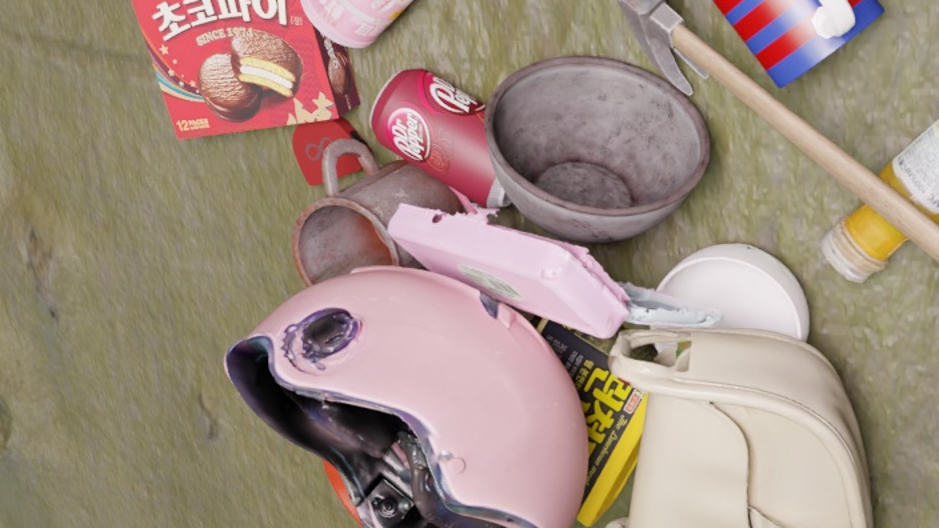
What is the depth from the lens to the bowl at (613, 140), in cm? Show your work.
Edge pixels: (488, 148), (712, 148)
Actual span across the view: about 14.7 cm
Span in pixels = 712 - 488 = 224 px
Focal length: about 1220 px
Distance = focal length * actual span / span in pixels = 1220 * 14.7 / 224 = 80.1 cm
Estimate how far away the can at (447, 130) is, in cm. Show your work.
Edge pixels: (369, 117), (509, 203)
Actual span across the view: about 11.7 cm
Span in pixels = sqrt((509 - 369)^2 + (203 - 117)^2) = 164 px
Distance = focal length * actual span / span in pixels = 1220 * 11.7 / 164 = 87.0 cm
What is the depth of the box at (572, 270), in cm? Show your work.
Edge pixels: (394, 211), (711, 325)
Actual span across the view: about 21.9 cm
Span in pixels = sqrt((711 - 394)^2 + (325 - 211)^2) = 337 px
Distance = focal length * actual span / span in pixels = 1220 * 21.9 / 337 = 79.3 cm
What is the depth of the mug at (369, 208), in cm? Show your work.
Edge pixels: (304, 209), (465, 209)
Actual span across the view: about 11.9 cm
Span in pixels = 465 - 304 = 161 px
Distance = focal length * actual span / span in pixels = 1220 * 11.9 / 161 = 90.2 cm
